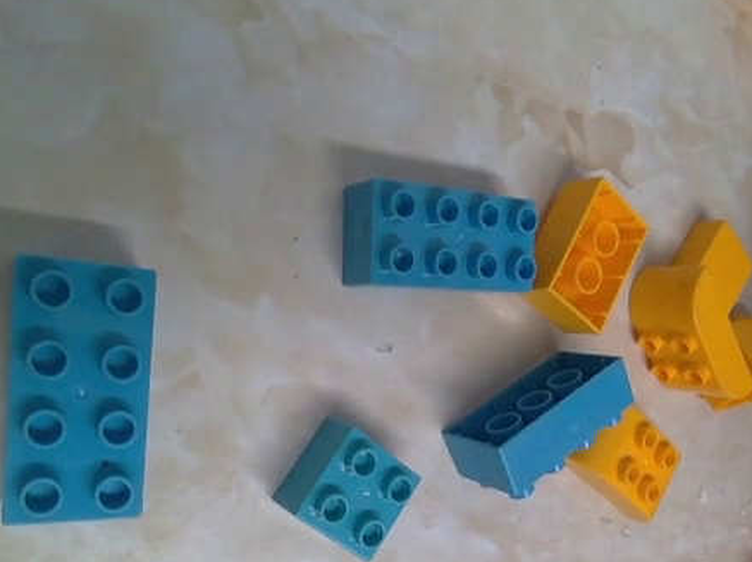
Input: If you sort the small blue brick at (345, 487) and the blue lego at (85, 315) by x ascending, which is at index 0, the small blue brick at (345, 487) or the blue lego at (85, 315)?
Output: The blue lego
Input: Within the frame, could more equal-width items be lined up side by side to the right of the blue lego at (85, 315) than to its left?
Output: Yes
